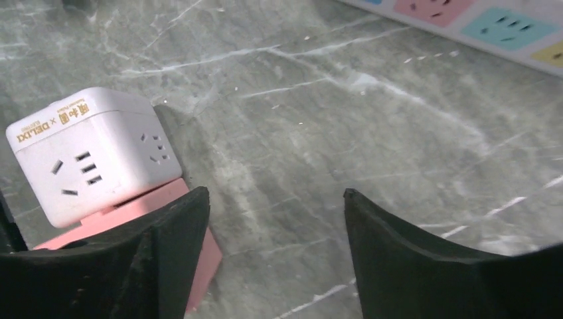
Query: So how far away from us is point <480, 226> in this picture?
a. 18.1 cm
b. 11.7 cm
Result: a.
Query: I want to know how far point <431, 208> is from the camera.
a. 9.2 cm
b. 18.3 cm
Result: b.
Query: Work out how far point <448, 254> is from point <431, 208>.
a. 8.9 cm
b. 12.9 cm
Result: b.
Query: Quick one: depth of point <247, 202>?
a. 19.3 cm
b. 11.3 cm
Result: a.
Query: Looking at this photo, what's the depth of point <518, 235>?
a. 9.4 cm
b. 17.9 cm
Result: b.
